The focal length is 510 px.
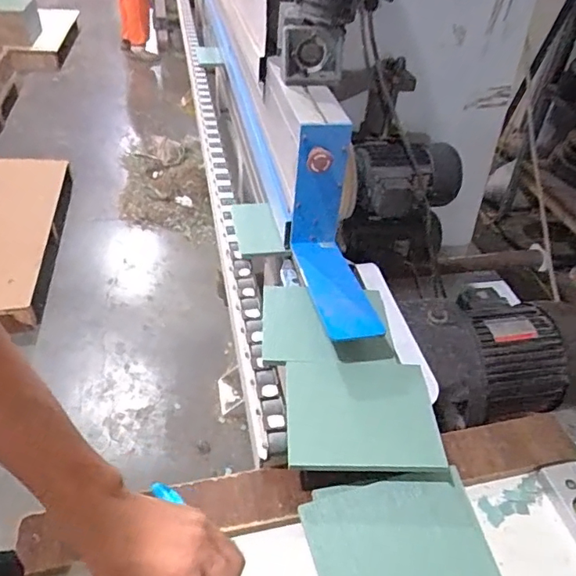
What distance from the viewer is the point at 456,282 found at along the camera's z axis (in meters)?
1.333

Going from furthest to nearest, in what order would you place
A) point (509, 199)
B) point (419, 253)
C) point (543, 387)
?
1. point (509, 199)
2. point (419, 253)
3. point (543, 387)

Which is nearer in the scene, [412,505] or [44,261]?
[412,505]

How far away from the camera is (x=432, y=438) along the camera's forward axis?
621 mm

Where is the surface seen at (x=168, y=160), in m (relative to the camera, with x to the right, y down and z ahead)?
(-0.626, -0.671, 2.677)

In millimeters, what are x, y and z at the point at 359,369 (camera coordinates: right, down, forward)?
(100, 113, 710)

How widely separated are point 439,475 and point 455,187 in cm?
51.4

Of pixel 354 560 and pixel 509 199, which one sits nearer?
pixel 354 560

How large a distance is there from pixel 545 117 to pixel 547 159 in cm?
20.3

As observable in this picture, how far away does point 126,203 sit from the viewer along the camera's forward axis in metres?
2.530

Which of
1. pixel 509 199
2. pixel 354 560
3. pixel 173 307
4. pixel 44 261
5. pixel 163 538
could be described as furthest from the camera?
pixel 509 199

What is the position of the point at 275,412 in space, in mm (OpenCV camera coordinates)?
(-16, 161, 662)

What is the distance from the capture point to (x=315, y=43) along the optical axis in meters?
0.813

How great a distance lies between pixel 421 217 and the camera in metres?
0.947

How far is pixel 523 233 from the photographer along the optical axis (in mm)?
2506

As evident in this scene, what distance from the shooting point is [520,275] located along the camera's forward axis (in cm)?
135.6

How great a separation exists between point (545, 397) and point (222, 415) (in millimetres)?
1033

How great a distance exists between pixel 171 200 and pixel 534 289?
170.6 centimetres

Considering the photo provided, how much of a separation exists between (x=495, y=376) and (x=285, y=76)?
23.90 inches

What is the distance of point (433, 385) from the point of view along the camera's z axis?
71.2cm

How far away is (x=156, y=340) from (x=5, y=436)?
149.5 centimetres

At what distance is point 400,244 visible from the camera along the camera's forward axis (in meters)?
1.023

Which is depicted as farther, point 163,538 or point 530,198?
point 530,198
